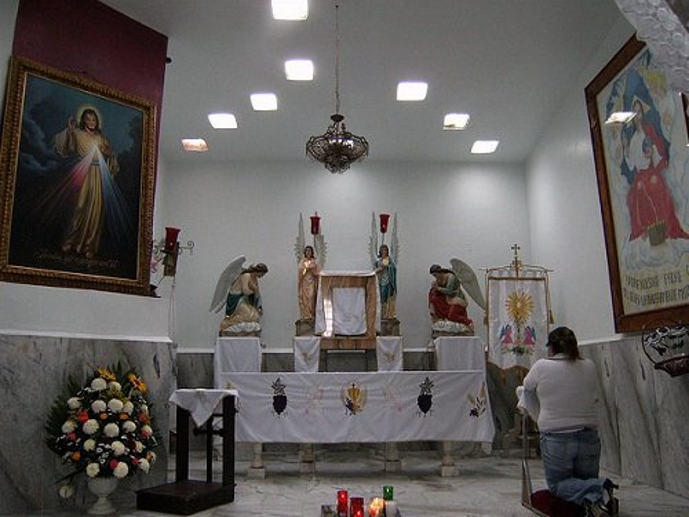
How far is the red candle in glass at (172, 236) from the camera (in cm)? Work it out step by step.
Edges: (172, 227), (172, 249)
Actual size ≈ 28.8 cm
Apparent size = 249 − 227 = 22 px
Focal length ≈ 620 px
Distance from the camera = focal length × actual size / apparent size = 620 × 28.8 / 22 = 811.6 cm
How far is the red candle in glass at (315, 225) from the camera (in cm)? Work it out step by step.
Edges: (315, 212), (316, 235)
Actual size ≈ 38.1 cm
Apparent size = √((316 − 315)² + (235 − 212)²) = 23 px
Distance from the camera = focal length × actual size / apparent size = 620 × 38.1 / 23 = 1027.0 cm
